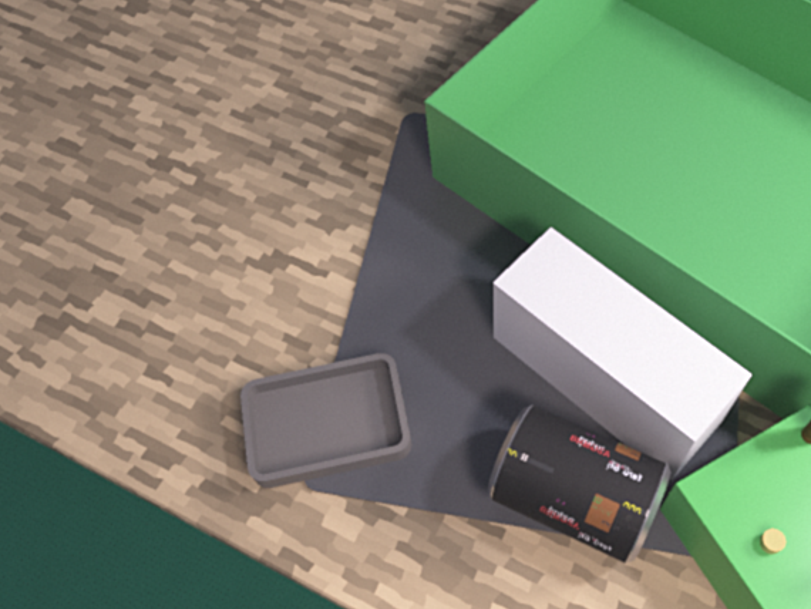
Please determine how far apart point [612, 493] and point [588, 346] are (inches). 4 inches
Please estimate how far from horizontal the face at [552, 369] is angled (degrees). 90 degrees
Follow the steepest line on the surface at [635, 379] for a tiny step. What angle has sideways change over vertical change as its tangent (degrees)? 90 degrees
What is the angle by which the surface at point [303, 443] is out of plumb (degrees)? 90 degrees
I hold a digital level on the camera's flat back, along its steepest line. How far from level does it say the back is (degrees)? 29 degrees
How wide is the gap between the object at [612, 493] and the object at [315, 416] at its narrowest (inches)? 3 inches
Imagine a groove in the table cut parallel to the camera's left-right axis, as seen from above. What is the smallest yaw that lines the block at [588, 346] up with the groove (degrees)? 45 degrees
